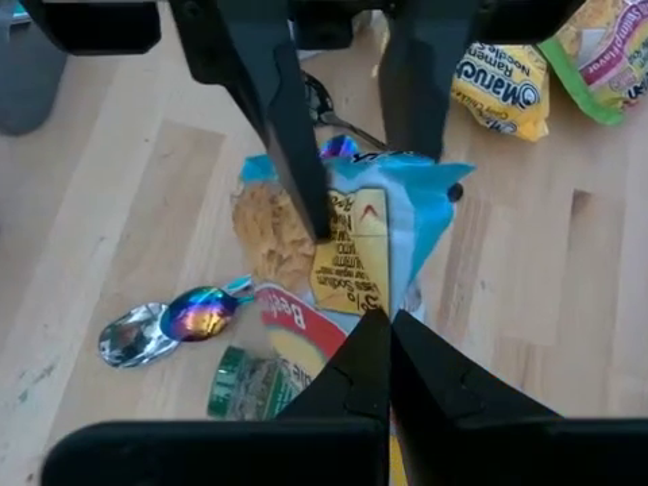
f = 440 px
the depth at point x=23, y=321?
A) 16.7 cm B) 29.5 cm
B)

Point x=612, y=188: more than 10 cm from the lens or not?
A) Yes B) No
A)

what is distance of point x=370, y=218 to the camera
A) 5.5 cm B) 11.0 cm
B)

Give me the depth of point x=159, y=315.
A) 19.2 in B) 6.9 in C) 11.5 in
C)

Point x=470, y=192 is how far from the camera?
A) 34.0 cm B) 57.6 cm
A)

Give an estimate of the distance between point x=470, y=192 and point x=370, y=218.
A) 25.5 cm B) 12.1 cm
A)

